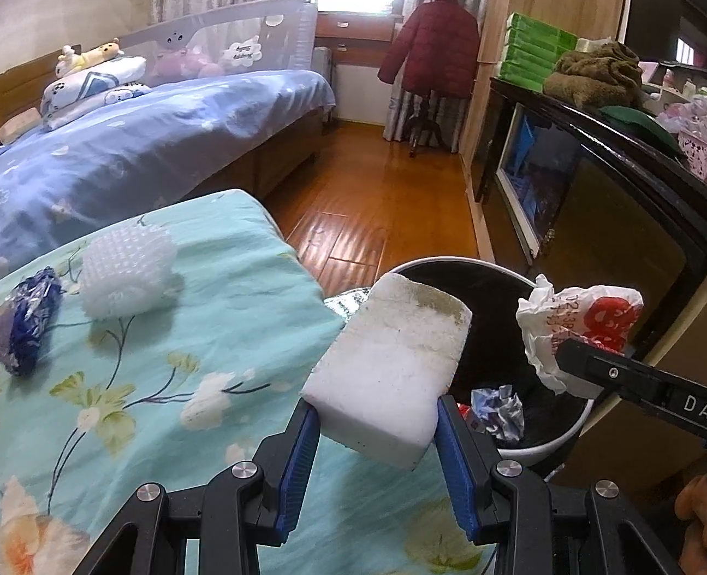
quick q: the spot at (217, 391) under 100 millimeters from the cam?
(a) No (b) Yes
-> (a) No
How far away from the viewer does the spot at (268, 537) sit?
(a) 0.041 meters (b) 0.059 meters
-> (b) 0.059 meters
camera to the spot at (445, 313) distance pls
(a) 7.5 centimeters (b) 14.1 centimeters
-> (b) 14.1 centimeters
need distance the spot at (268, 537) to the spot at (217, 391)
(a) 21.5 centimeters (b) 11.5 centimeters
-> (b) 11.5 centimeters
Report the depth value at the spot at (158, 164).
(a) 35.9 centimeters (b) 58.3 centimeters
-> (b) 58.3 centimeters
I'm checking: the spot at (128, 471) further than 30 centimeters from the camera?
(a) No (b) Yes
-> (a) No
